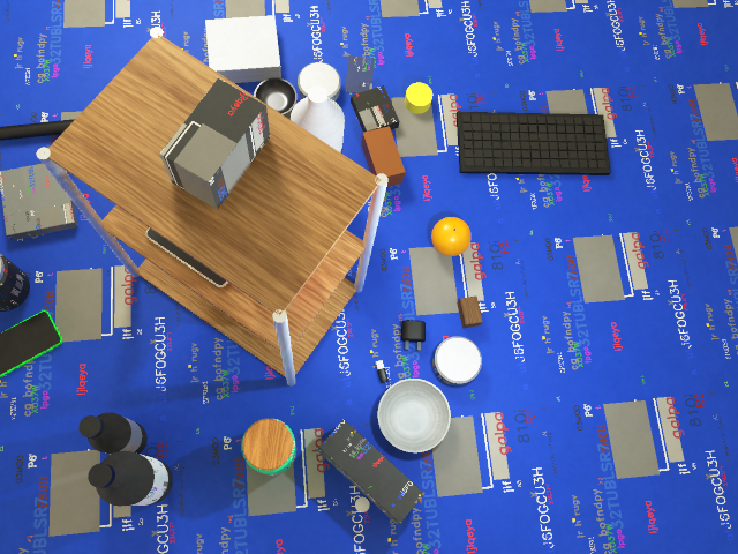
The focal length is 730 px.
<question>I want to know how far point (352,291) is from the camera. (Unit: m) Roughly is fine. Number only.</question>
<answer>1.3</answer>
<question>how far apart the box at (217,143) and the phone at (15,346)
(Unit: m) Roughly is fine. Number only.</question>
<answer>0.7</answer>
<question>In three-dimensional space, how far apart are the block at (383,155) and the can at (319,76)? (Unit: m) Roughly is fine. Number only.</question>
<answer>0.2</answer>
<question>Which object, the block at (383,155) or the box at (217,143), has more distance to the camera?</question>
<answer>block</answer>
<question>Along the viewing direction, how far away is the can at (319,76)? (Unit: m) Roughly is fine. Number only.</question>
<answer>1.4</answer>
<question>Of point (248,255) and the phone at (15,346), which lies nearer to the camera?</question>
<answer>point (248,255)</answer>
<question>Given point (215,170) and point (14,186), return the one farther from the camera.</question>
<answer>point (14,186)</answer>
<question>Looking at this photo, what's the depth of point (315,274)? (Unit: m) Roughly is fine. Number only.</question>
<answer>1.1</answer>
